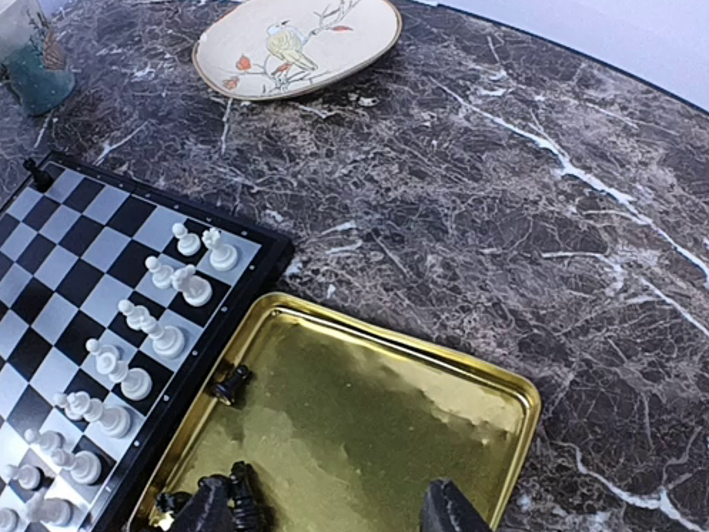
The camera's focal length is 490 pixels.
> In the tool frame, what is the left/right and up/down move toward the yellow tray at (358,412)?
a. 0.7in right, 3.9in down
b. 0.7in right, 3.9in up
a
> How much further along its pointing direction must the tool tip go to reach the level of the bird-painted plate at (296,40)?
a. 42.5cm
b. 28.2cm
a
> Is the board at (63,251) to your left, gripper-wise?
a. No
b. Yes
b
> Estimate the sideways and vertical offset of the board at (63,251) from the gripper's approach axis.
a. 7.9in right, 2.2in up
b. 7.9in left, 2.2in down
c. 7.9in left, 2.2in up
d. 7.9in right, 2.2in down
b
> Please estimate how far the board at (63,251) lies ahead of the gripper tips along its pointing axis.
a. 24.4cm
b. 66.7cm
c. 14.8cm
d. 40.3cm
a
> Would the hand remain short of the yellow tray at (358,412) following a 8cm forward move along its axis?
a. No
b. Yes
b
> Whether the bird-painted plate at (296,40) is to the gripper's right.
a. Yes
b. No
b
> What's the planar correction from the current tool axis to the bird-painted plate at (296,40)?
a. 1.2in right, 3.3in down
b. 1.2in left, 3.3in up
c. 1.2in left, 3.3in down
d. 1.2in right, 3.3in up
b
